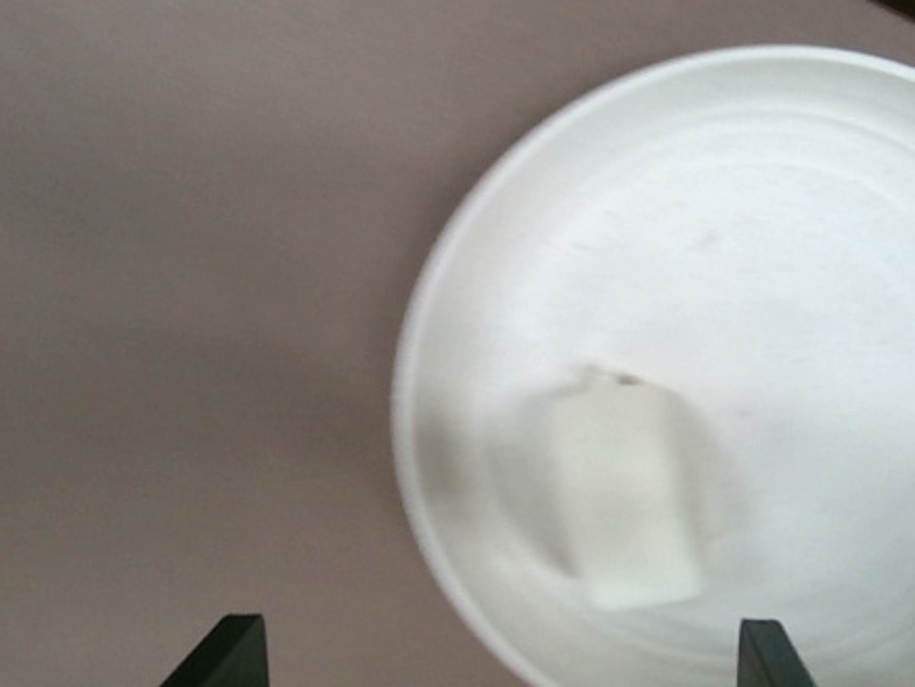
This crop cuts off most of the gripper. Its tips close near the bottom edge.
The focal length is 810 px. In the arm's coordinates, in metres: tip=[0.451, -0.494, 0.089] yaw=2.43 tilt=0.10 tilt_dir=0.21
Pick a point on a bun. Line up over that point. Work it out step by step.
Bun: pixel (620, 501)
Going straight down, the gripper lands at: (535, 522)
Error right in the image ≈ 0.026 m
Error up in the image ≈ 0.007 m
Image right, in the arm's axes = (cos(yaw), sin(yaw)) = (cos(2.43), sin(2.43)) = (-0.757, 0.653)
Image up, in the arm's axes = (-sin(yaw), cos(yaw)) = (-0.653, -0.757)
Move = error right · image right + error up · image up = 0.026 · (-0.757, 0.653) + 0.007 · (-0.653, -0.757) = (-0.024, 0.012) m
Goal = tip + move = (0.451, -0.494) + (-0.024, 0.012) = (0.427, -0.482) m
Distance to move = √((-0.024)² + 0.012²) = 0.027 m
Lined up before the move (within 0.02 m)? 0.027 ≥ 0.02, so no
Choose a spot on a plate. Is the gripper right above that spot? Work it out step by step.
Plate: pixel (884, 375)
Going straight down, the gripper lands at: (535, 522)
Error right in the image ≈ 0.102 m
Error up in the image ≈ 0.043 m
Image right, in the arm's axes = (cos(yaw), sin(yaw)) = (cos(2.43), sin(2.43)) = (-0.757, 0.653)
Image up, in the arm's axes = (-sin(yaw), cos(yaw)) = (-0.653, -0.757)
Move = error right · image right + error up · image up = 0.102 · (-0.757, 0.653) + 0.043 · (-0.653, -0.757) = (-0.105, 0.034) m
Goal = tip + move = (0.451, -0.494) + (-0.105, 0.034) = (0.346, -0.460) m
Distance to move = √((-0.105)² + 0.034²) = 0.110 m
Lined up (within 0.02 m)? 0.110 ≥ 0.02, so no
